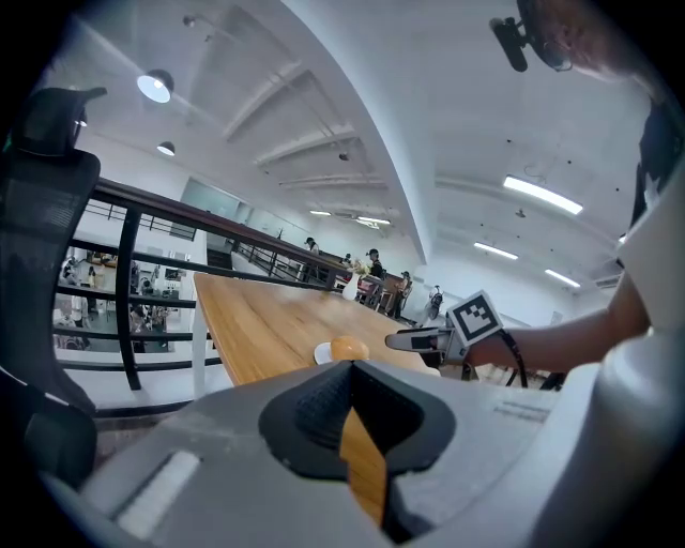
Looking through the camera, the bun located at [348, 348] is about 0.33 meters away.
The camera sees the point at [385, 191] at a depth of 3.91 meters.
In this photo, of the point at [415, 355] and the point at [492, 314], the one closer to the camera is the point at [492, 314].
In this image, the depth of the point at [376, 153] is roughly 1.35 meters.
The camera sees the point at [469, 150] at a depth of 1.85 meters.
From the point at [415, 355] to the bun located at [348, 348] it is 0.38 meters.
